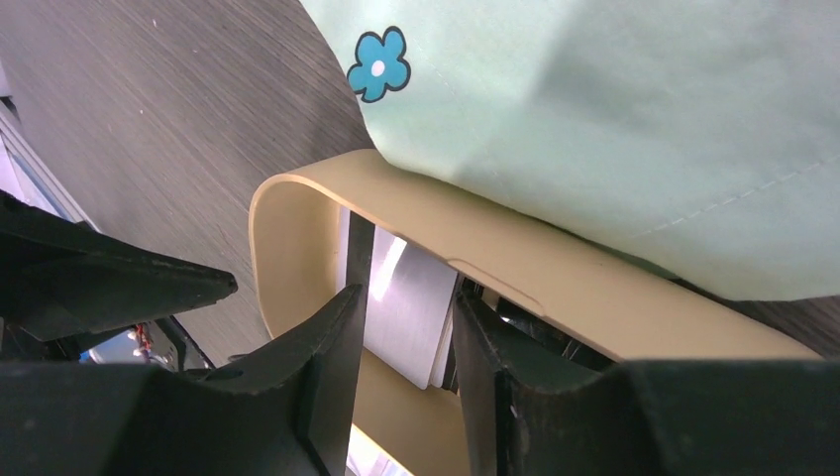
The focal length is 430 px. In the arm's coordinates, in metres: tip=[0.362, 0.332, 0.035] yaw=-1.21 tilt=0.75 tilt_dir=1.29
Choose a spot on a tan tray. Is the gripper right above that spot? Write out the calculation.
Tan tray: pixel (631, 314)
Where the gripper would land: (417, 286)
Error right in the image ≈ 0.070 m
Error up in the image ≈ 0.026 m (as if seen from straight overhead; perspective puts the point's pixel below the landing spot)
Image right, in the arm's axes = (cos(yaw), sin(yaw)) = (cos(-1.21), sin(-1.21)) = (0.353, -0.936)
Image up, in the arm's axes = (-sin(yaw), cos(yaw)) = (0.936, 0.353)
Move = error right × image right + error up × image up = 0.070 × (0.353, -0.936) + 0.026 × (0.936, 0.353) = (0.049, -0.056) m
New position = tip + move = (0.362, 0.332) + (0.049, -0.056) = (0.411, 0.276) m
Distance to move = √(0.049² + (-0.056)²) = 0.074 m
Lined up (within 0.02 m)? 0.074 ≥ 0.02, so no
